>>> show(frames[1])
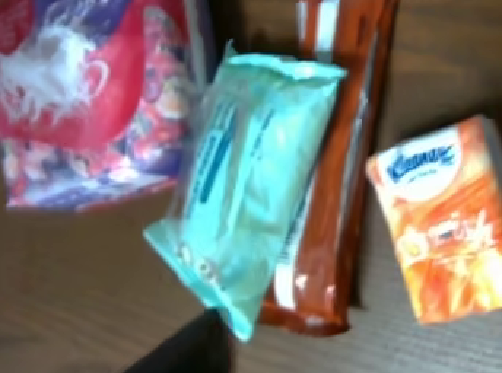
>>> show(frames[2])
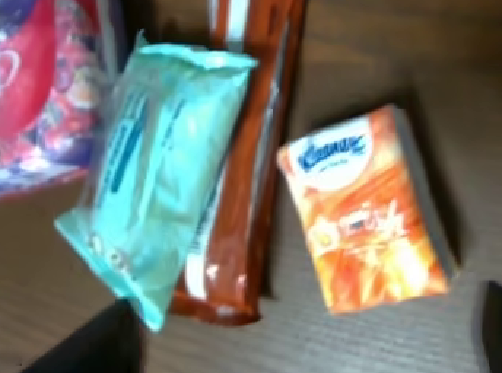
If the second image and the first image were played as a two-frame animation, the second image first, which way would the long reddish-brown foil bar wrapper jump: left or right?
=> Right
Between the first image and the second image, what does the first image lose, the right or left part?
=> Right
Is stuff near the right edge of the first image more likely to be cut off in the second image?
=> No
